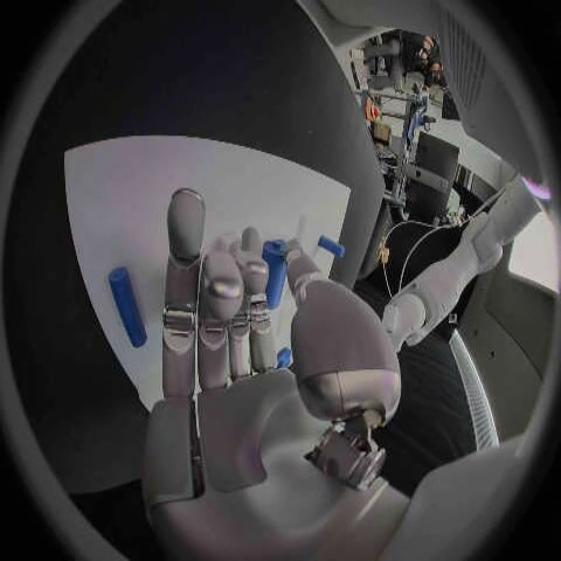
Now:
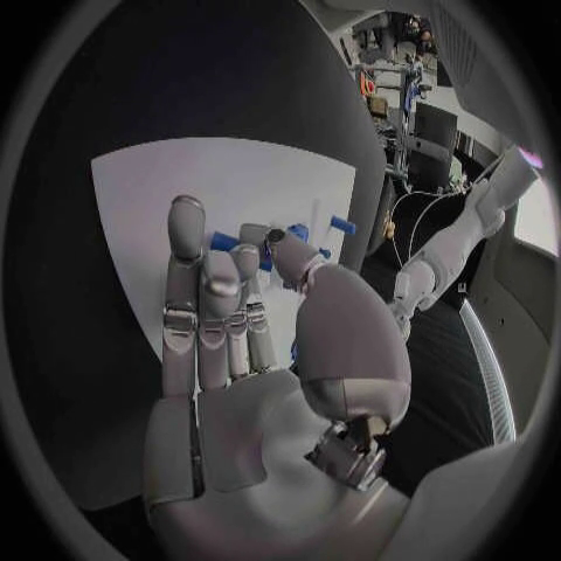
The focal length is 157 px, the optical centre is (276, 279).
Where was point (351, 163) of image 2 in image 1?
[346, 183]
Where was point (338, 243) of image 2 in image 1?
[327, 265]
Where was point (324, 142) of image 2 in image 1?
[318, 157]
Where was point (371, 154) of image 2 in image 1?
[369, 177]
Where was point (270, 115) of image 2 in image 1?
[258, 120]
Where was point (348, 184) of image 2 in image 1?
[342, 204]
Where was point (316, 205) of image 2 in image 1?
[304, 222]
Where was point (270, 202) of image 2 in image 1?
[251, 214]
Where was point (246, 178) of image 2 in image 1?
[224, 185]
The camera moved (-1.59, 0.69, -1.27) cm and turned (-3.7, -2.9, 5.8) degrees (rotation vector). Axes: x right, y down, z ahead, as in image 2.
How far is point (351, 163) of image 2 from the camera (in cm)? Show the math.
In image 1: (346, 183)
Lens distortion: too large to triangulate
Depth: about 26.0 cm
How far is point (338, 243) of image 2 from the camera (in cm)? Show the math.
In image 1: (327, 265)
Lens distortion: small
Without the rotation = (327, 265) rotated by (3.7, 2.9, -5.8) degrees = (334, 249)
Parallax in y = 249 - 243 = 6 px, too small to triangulate
Depth: about 33.1 cm
